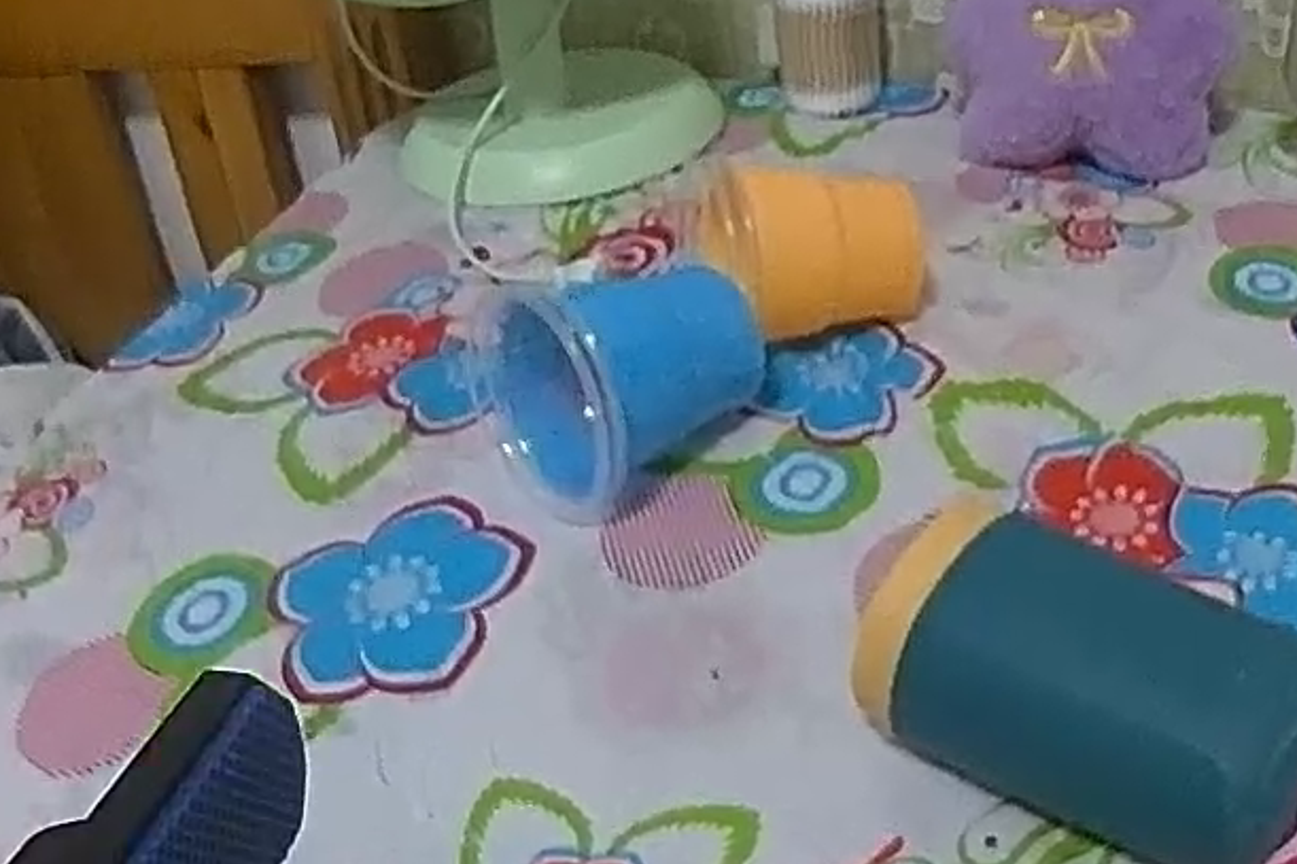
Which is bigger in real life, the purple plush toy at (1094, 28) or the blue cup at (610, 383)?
the purple plush toy

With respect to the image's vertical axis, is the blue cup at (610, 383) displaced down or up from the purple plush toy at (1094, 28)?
down

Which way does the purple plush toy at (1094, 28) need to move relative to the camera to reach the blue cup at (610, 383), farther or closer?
closer

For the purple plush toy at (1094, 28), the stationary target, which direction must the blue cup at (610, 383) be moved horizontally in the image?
right

